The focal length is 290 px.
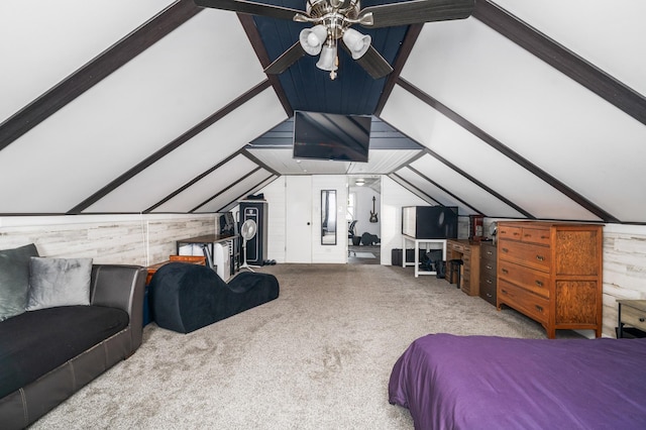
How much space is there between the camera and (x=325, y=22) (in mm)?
1677

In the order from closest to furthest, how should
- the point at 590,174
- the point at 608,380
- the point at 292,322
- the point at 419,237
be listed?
the point at 608,380 → the point at 590,174 → the point at 292,322 → the point at 419,237

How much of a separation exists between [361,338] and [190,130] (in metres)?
2.97

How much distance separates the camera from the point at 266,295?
4.42m

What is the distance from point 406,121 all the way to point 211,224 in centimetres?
514

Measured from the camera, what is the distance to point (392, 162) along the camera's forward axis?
18.7 ft

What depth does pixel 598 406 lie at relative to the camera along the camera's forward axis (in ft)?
4.03

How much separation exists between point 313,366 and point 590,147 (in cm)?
291

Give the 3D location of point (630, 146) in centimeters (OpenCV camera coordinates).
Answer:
(216, -48, 206)

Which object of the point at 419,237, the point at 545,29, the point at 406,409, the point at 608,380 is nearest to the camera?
the point at 608,380

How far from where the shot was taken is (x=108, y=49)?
6.17ft

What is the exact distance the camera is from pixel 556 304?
3.15m

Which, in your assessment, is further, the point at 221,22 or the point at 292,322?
the point at 292,322

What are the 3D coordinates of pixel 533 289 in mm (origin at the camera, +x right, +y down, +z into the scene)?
(2474, 872, 3439)

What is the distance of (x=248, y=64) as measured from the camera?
9.00ft

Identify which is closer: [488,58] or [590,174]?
[488,58]

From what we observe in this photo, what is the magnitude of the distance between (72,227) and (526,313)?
5.37 meters

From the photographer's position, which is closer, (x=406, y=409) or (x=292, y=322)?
(x=406, y=409)

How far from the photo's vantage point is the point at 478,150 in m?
3.46

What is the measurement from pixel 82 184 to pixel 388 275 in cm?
541

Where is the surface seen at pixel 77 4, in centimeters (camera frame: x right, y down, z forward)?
(-128, -109, 152)

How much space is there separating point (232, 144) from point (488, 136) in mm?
3279

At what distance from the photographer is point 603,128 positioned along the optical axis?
6.79ft
